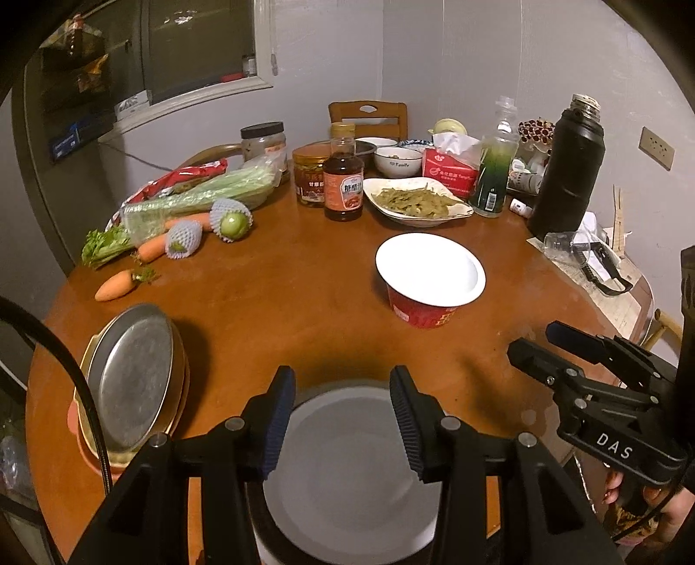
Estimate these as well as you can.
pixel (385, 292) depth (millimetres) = 295
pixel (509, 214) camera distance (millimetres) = 452
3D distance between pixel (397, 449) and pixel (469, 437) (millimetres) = 117
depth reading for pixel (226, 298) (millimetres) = 289
